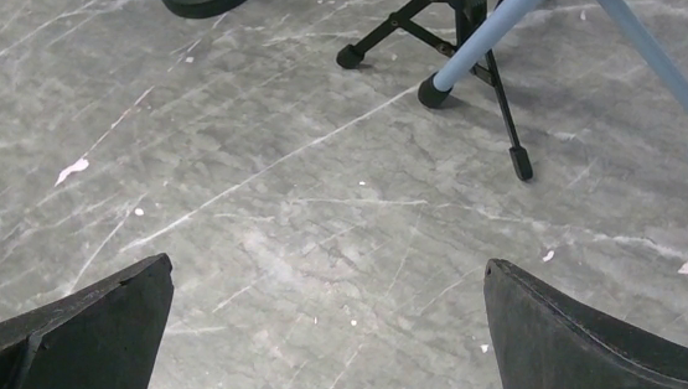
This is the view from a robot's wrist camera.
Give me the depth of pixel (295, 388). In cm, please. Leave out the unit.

32.3

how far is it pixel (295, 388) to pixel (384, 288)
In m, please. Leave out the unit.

0.082

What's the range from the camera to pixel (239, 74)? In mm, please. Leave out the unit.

444

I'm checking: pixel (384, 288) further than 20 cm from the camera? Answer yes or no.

yes

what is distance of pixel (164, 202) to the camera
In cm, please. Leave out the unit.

40.6

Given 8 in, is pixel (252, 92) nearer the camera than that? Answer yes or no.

no

